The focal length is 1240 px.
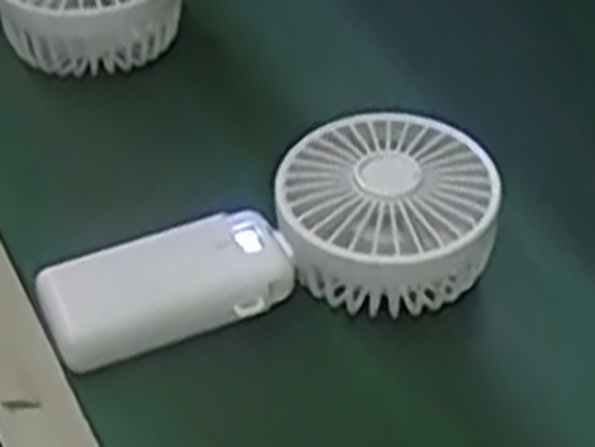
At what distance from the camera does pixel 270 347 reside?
499mm

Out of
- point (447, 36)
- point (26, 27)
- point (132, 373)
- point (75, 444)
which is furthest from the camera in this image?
point (447, 36)

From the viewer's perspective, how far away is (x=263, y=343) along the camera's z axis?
497 millimetres

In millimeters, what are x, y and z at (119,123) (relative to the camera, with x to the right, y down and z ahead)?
(-107, -60, 742)

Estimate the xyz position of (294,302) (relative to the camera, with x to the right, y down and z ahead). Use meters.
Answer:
(-0.001, 0.032, 0.492)

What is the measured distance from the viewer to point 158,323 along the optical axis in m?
0.467

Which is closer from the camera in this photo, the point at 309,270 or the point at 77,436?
the point at 77,436

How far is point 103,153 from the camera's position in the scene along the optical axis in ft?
2.544

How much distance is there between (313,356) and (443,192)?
0.086 meters

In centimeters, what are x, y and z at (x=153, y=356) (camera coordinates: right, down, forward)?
(-5.6, 5.2, 47.8)

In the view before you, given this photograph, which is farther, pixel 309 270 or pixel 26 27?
pixel 26 27

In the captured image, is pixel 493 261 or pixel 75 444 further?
pixel 493 261

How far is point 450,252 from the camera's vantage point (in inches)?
18.73

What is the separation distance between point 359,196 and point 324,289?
0.132 feet

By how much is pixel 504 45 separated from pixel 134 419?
11.99 inches

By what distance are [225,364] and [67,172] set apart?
339 millimetres

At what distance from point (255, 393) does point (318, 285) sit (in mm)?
53

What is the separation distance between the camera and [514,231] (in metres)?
0.512

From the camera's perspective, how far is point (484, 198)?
49.1 cm

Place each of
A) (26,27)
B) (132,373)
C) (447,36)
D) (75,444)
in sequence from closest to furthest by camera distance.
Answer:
(75,444), (132,373), (26,27), (447,36)

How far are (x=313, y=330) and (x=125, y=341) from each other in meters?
0.080

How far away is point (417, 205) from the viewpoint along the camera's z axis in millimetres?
489

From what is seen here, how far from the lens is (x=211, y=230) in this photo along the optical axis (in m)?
0.486
